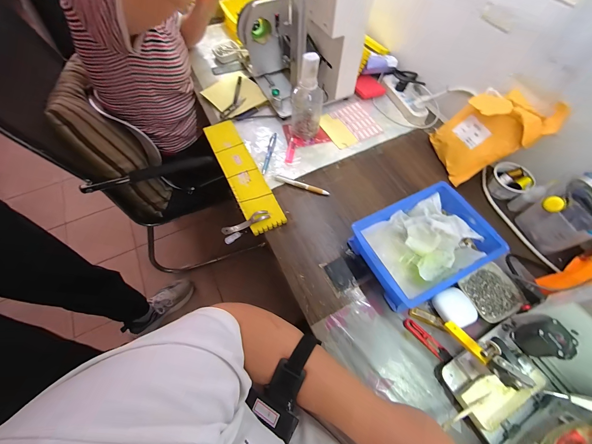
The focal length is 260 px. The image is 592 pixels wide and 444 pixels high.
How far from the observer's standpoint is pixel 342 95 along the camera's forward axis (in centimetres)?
75.4

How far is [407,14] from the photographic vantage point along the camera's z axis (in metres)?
0.720

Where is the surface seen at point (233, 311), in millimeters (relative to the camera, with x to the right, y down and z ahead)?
(-83, 119, 344)

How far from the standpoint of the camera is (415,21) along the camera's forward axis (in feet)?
2.348

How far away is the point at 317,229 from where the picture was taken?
0.575m

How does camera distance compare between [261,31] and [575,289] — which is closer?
[575,289]

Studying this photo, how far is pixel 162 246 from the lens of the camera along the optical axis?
1331 mm

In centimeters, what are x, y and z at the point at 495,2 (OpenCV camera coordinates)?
(42.8, -47.1, 55.6)

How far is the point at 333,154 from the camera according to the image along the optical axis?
2.232 ft

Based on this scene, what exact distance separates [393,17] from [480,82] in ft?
1.056

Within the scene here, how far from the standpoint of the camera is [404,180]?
634 millimetres

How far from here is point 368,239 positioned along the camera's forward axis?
21.01 inches

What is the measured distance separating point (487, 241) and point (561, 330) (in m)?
0.172

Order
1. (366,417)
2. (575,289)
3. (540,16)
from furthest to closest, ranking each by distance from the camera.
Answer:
1. (540,16)
2. (575,289)
3. (366,417)

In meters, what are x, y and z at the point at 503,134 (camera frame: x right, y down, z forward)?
(0.446, -0.187, 0.555)

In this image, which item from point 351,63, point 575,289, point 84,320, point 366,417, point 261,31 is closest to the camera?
point 366,417

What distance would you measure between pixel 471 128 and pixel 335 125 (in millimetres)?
326

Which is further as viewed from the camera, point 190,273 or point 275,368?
point 190,273

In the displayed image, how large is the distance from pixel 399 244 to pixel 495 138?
0.327 m

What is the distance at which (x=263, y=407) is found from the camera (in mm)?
319

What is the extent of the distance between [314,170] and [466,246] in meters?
0.372

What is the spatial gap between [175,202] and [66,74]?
18.74 inches

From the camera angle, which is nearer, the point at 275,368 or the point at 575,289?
the point at 275,368
